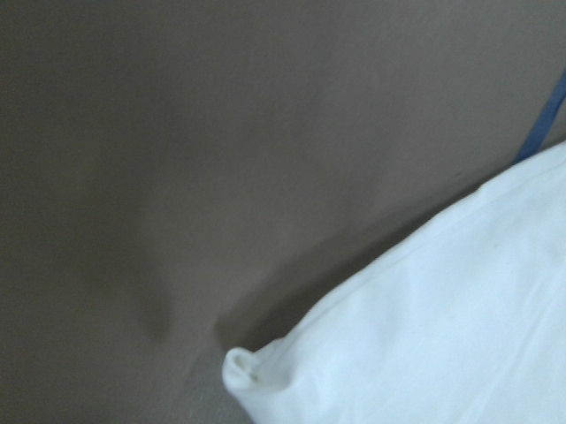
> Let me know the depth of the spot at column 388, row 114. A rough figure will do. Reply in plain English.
Measured from the camera, the spot at column 388, row 114 is 7in away.
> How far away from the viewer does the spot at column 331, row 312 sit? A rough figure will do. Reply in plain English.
The camera's distance to the spot at column 331, row 312 comes out to 7in.
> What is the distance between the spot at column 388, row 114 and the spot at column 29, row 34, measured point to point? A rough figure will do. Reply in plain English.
The actual distance between the spot at column 388, row 114 and the spot at column 29, row 34 is close to 5in.
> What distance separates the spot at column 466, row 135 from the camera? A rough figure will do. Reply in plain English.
The picture puts the spot at column 466, row 135 at a depth of 7in.
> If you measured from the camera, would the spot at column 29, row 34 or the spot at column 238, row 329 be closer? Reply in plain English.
For the spot at column 29, row 34 versus the spot at column 238, row 329, closer to the camera is the spot at column 29, row 34.
